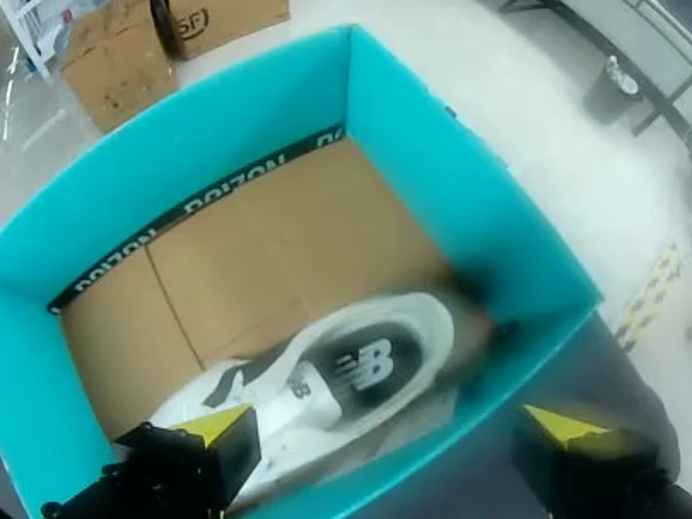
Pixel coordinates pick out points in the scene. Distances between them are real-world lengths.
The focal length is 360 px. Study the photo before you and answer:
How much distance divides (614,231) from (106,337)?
68.39 inches

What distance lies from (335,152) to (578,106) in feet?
5.989

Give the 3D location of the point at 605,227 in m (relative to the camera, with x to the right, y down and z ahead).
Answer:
(1.126, -0.156, 1.279)

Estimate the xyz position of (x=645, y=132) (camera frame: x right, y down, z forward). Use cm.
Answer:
(174.9, -81.1, 150.9)

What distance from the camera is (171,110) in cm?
23.4

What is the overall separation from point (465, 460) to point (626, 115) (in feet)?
7.387

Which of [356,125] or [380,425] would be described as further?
[356,125]

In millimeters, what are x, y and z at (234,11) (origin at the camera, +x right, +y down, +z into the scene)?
(-567, -1180, 1368)

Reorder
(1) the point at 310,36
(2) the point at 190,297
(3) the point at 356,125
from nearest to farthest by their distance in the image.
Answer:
(1) the point at 310,36 < (2) the point at 190,297 < (3) the point at 356,125

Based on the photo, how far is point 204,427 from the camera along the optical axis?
0.290 ft

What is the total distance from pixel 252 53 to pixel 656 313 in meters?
2.240

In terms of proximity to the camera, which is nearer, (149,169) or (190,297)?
(149,169)

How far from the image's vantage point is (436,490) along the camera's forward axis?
0.912 ft

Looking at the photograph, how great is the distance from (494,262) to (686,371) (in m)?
1.696

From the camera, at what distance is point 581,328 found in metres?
0.334

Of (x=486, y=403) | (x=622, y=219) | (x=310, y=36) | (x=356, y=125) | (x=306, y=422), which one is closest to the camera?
(x=486, y=403)

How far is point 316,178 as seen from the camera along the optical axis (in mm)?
374

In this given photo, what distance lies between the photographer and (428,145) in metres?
0.270

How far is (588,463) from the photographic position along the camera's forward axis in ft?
0.182

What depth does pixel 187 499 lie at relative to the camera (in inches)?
2.50

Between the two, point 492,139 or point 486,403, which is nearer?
point 486,403

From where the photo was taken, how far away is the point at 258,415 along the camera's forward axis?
213 millimetres

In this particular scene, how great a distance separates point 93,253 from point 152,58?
52.60 inches
